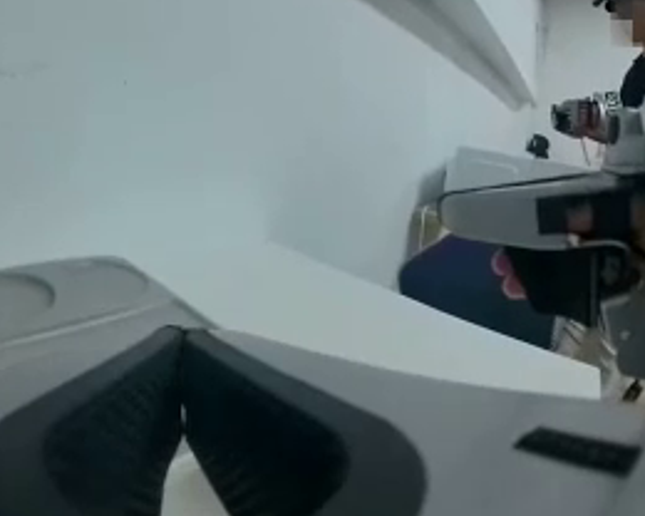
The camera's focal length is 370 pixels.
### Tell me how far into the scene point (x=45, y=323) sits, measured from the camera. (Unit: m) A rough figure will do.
0.24 m

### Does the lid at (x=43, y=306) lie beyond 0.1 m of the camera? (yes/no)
yes

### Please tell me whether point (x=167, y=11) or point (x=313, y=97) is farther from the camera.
point (x=313, y=97)

